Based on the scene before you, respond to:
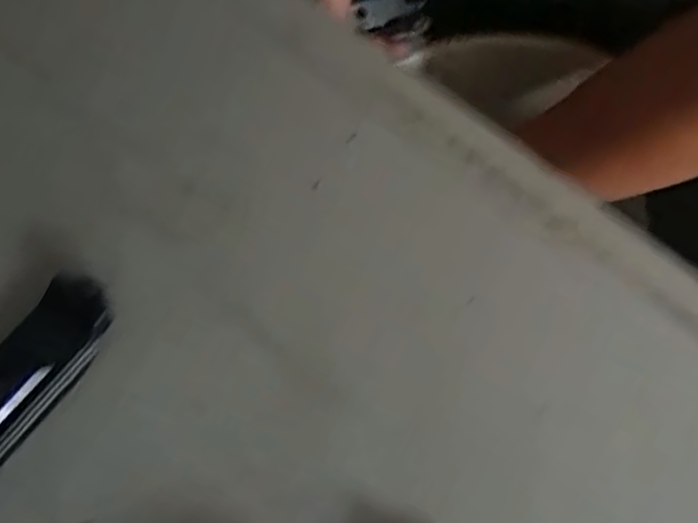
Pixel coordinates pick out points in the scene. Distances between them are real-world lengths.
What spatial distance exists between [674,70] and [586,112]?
2.03 inches

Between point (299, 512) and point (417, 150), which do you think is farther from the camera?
point (417, 150)

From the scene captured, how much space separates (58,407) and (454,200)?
106 mm

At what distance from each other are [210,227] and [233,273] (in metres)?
0.014

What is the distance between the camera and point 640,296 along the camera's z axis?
16.2 centimetres

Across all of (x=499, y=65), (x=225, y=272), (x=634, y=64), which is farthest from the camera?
(x=499, y=65)

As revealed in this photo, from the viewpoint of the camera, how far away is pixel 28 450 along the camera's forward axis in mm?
158

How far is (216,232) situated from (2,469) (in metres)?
0.072

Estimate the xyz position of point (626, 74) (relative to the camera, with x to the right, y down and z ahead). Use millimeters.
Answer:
(128, -86, 314)

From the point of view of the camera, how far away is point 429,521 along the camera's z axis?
147mm

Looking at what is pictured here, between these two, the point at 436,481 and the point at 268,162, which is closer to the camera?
the point at 436,481

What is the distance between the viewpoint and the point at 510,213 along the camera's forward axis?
6.77 inches

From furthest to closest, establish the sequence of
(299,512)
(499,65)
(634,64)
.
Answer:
(499,65), (634,64), (299,512)

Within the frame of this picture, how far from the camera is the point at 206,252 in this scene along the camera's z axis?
0.173 m

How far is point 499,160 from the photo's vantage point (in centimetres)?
17.7

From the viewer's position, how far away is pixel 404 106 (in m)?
0.181

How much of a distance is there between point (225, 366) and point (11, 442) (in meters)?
0.049

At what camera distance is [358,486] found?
15.0 centimetres

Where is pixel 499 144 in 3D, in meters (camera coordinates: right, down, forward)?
(0.039, -0.030, 0.178)

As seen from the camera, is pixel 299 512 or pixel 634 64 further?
pixel 634 64

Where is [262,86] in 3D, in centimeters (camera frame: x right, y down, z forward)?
(-2.2, -4.6, 18.8)

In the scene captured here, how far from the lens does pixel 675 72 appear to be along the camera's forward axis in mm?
280
